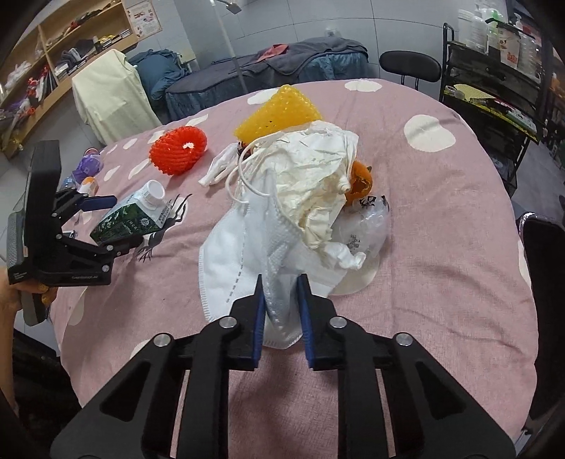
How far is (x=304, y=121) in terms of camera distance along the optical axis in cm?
17.8

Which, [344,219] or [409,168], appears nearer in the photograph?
[344,219]

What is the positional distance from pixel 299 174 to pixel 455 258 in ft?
0.409

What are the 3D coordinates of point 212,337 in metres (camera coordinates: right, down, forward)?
(-0.025, 0.039, 0.068)

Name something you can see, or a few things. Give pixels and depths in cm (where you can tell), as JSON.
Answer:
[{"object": "carton", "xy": [131, 219], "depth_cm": 19.8}, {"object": "clear plastic bag", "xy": [364, 226]}, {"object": "face mask", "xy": [247, 261], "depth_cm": 13.0}]

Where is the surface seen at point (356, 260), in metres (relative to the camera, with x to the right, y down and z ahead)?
(0.050, 0.021, 0.140)

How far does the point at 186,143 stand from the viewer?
27.2 cm

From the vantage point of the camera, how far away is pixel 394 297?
0.417 ft

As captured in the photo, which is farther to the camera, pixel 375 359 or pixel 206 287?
pixel 206 287

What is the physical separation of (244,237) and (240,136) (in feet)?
0.401

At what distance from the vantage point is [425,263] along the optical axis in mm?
132

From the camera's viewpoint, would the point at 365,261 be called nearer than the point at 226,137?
Yes

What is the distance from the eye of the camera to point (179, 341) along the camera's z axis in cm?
7.0

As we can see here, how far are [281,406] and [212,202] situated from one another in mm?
197

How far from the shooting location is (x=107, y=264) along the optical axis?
0.146 metres

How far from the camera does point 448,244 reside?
0.129 m

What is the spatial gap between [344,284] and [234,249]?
0.084m

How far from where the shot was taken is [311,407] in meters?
0.084
